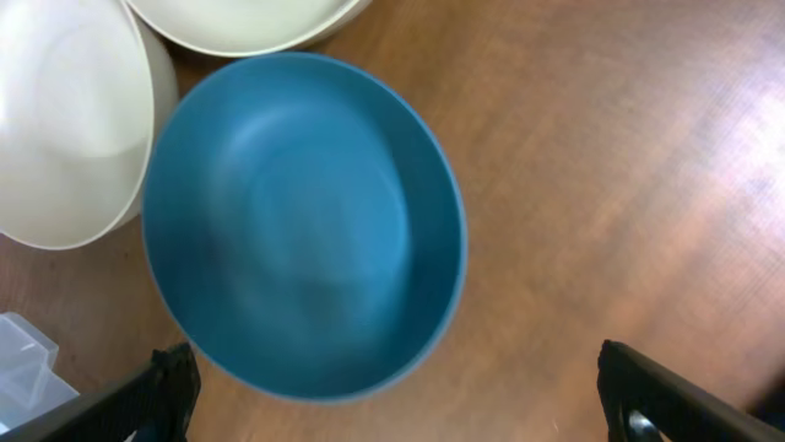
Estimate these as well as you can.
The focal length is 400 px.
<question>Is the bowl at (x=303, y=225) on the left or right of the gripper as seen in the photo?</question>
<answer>left</answer>
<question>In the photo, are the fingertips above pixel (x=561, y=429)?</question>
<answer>yes</answer>
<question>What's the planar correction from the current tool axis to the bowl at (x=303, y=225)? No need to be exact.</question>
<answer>left 0.06 m / down 0.05 m</answer>
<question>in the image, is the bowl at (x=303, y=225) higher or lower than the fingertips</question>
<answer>higher</answer>
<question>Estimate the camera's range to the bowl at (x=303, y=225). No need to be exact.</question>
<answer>0.27 m</answer>
